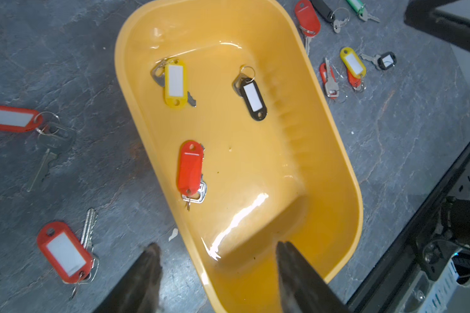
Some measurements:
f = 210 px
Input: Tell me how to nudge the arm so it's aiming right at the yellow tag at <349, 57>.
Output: Just 192mm to the right and 35mm up.
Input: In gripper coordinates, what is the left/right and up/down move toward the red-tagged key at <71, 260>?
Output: Shift 116mm to the left and 73mm down.
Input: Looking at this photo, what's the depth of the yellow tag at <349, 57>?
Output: The yellow tag at <349, 57> sits about 314mm away.
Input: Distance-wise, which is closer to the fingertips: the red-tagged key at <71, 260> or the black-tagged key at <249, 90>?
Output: The nearer one: the red-tagged key.
